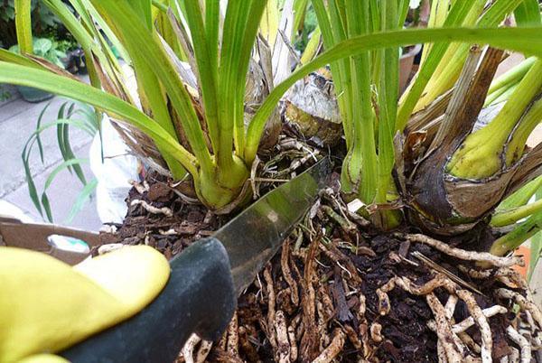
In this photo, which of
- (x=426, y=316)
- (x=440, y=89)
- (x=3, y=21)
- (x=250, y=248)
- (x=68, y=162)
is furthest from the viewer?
(x=3, y=21)

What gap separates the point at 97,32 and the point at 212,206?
0.68ft

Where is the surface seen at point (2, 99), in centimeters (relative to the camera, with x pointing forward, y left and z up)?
(179, 113, 34)

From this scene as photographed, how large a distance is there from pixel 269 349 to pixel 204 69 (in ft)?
0.81

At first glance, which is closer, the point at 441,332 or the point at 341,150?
the point at 441,332

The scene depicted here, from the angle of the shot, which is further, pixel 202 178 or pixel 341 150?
pixel 341 150

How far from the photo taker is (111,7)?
24 cm

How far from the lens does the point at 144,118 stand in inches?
12.6

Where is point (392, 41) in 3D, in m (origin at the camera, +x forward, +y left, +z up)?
(0.22, -0.06, 0.07)

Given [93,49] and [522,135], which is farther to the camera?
[93,49]

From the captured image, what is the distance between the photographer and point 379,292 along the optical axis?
1.24ft

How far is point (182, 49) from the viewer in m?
0.45

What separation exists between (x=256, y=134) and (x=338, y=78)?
11 centimetres

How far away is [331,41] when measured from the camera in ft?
1.25

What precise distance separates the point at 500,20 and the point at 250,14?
0.21 meters

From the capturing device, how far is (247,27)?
0.29 meters

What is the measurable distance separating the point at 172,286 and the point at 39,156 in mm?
1467

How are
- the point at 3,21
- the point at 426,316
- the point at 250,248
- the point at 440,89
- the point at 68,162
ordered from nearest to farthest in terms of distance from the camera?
the point at 250,248
the point at 426,316
the point at 440,89
the point at 68,162
the point at 3,21

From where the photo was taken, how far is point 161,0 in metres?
0.43

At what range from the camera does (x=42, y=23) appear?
205cm

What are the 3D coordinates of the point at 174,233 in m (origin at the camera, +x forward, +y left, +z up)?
(0.43, 0.10, -0.05)

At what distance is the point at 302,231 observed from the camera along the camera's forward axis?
1.39ft

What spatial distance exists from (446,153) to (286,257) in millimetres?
172
